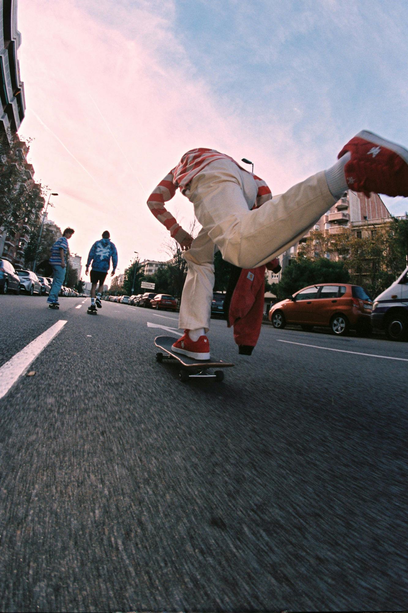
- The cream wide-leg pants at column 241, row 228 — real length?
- 3.4 ft
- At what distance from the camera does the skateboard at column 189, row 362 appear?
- 8.6 ft
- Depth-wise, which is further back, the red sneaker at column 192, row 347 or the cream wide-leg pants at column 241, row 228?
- the red sneaker
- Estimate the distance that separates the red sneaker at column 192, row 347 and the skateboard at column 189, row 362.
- 0.6 ft
